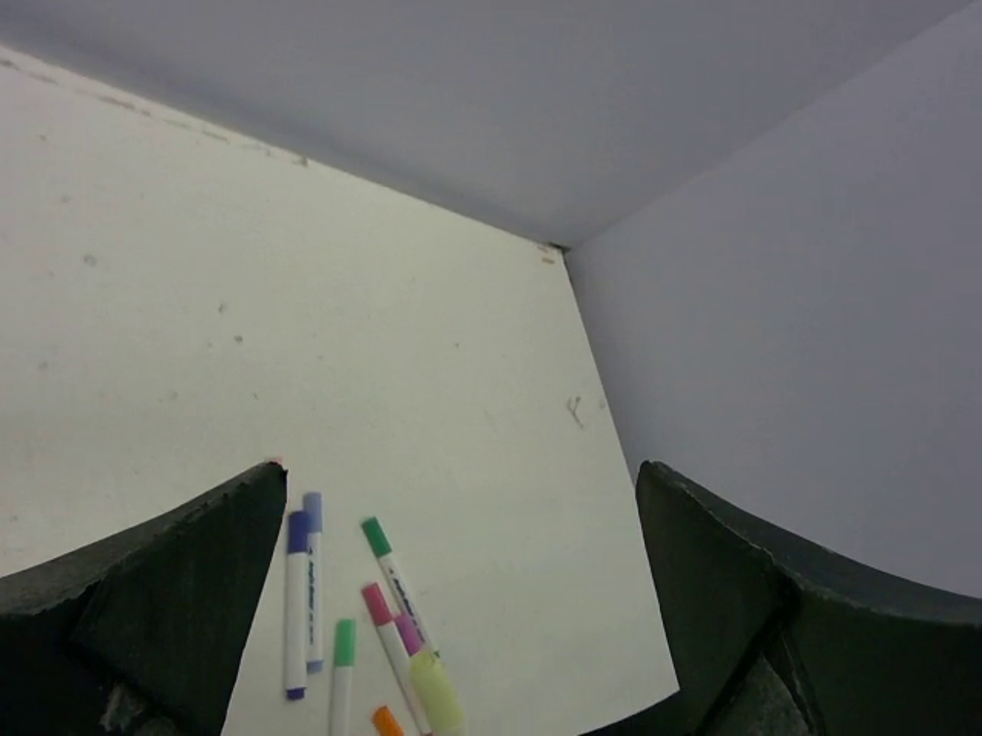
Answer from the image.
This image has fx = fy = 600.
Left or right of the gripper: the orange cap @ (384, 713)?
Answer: left
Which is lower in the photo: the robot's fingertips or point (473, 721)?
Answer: point (473, 721)
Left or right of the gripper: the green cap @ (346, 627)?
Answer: left
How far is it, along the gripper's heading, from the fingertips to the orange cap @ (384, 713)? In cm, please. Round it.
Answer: 2cm
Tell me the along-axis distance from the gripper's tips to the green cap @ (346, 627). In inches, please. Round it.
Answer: 3in
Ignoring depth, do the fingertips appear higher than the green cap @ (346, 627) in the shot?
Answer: yes
